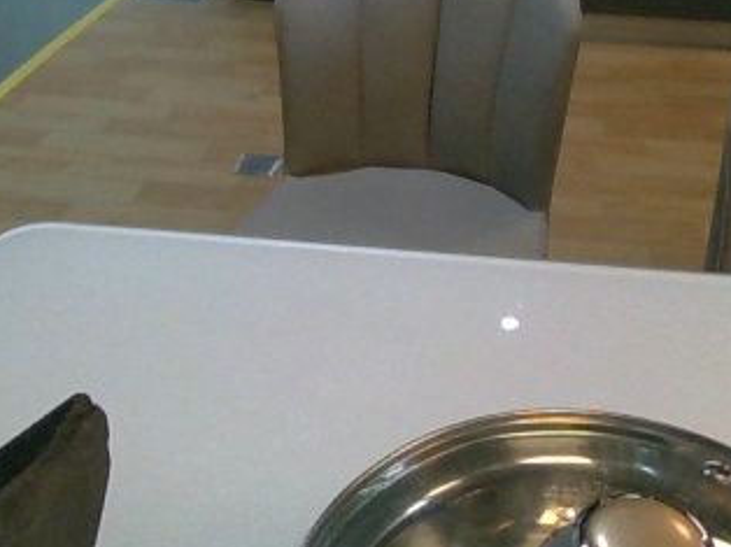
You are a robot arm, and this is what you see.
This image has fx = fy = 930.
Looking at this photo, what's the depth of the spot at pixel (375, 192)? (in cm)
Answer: 155.5 cm
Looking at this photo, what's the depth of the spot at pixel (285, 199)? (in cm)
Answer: 154.5 cm
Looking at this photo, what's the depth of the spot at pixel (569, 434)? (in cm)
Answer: 41.0 cm
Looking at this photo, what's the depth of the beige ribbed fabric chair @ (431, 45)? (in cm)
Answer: 152.2 cm
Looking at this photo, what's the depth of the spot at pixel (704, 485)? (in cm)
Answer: 39.4 cm
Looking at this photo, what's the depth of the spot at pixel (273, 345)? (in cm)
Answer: 70.7 cm
